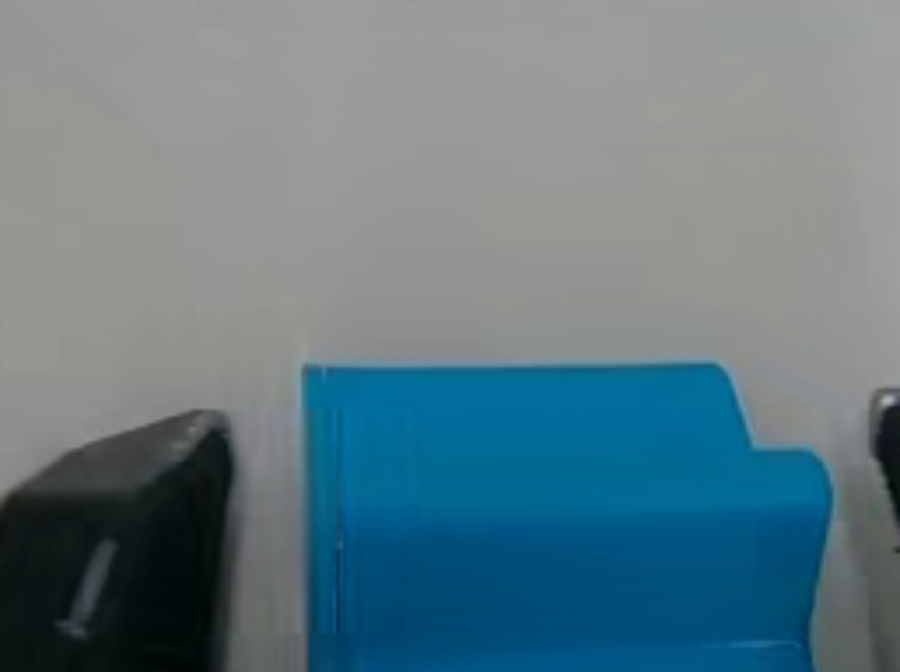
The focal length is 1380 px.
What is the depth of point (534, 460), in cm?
8.6
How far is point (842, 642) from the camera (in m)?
0.100
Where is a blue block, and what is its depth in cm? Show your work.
Location: (562, 617)
Opposite edges: (311, 624), (815, 612)
Span in the image = √((815 − 311)² + (624 − 612)²) = 504 px
True span ≈ 3.1 cm
Distance from the camera = focal length × true span / span in the image = 1380 × 3.1 / 504 = 8.5 cm
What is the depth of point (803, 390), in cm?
11.3
